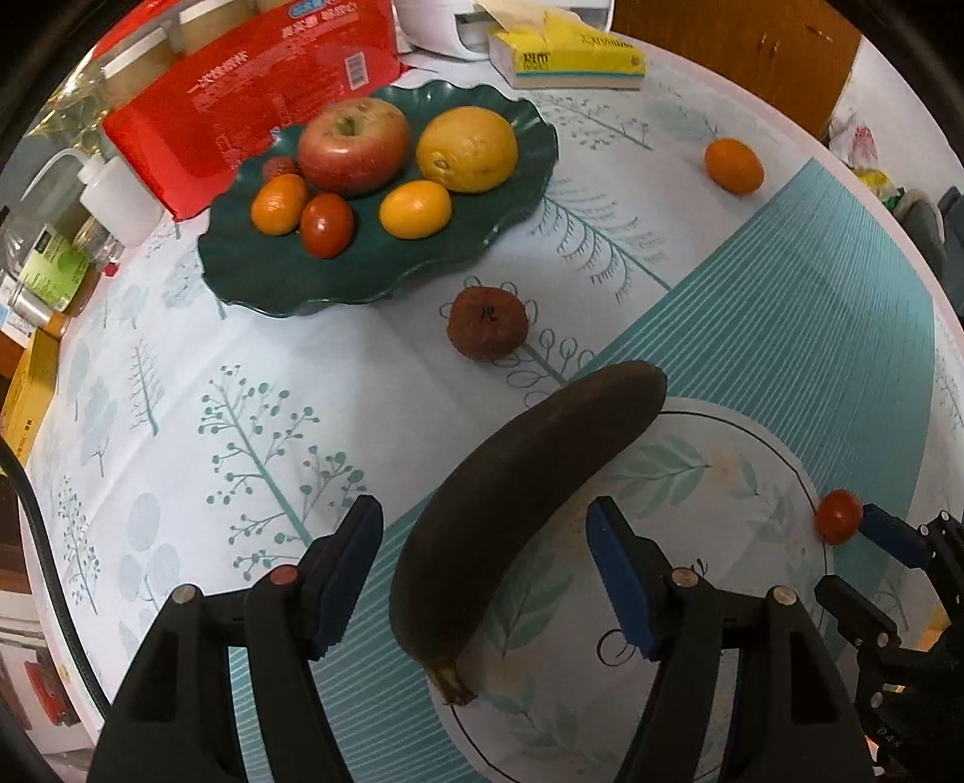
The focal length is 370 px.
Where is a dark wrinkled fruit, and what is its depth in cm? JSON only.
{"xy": [488, 323], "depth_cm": 13.7}
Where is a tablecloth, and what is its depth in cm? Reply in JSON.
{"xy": [181, 422], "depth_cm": 16.3}
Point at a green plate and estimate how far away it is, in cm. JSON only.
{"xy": [253, 271], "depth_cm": 17.3}
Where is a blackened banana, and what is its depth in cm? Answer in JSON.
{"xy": [519, 500], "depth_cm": 11.4}
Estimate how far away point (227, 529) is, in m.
0.14
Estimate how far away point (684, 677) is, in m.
0.04
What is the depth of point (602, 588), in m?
0.13
